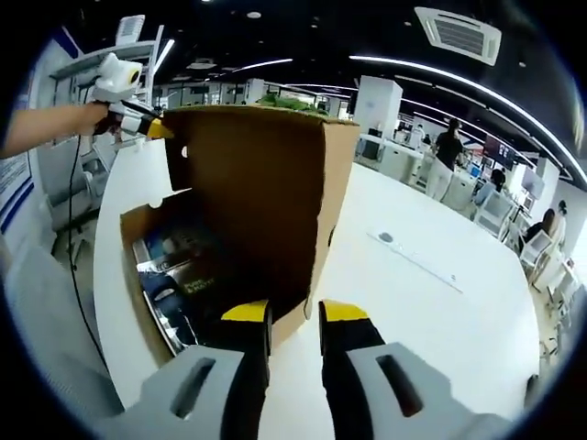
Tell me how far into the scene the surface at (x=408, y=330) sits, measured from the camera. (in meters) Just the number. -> 0.23
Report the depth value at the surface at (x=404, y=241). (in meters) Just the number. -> 0.44
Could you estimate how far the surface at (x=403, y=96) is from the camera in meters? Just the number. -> 4.64
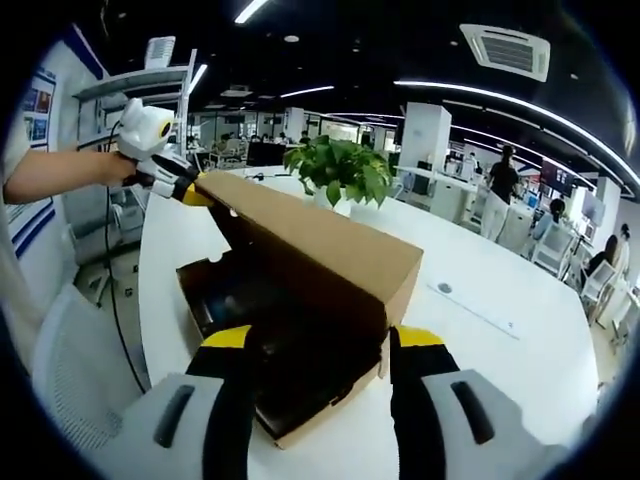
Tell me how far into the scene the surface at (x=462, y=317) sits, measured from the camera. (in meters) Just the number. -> 0.35
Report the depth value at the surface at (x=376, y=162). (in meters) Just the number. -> 0.65
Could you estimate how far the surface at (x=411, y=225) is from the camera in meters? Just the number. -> 0.79
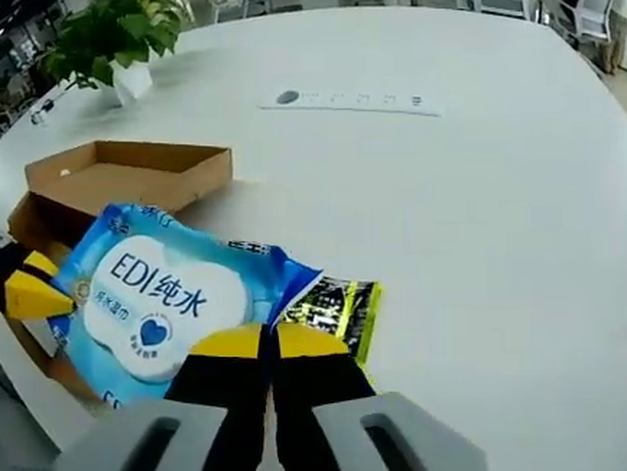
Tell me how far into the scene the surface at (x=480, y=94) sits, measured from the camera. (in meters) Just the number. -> 0.40
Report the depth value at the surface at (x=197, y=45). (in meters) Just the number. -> 0.77
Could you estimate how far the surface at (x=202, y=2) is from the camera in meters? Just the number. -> 3.77
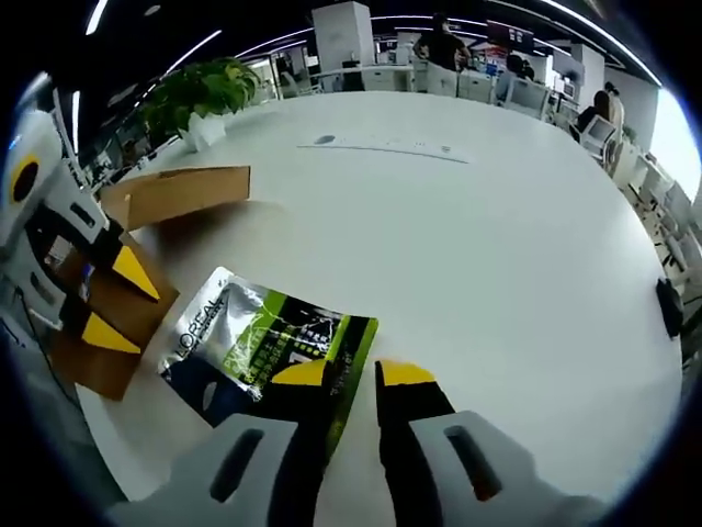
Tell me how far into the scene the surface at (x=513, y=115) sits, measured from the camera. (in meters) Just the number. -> 0.50
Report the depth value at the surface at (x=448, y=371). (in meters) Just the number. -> 0.12
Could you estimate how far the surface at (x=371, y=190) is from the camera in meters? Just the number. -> 0.25
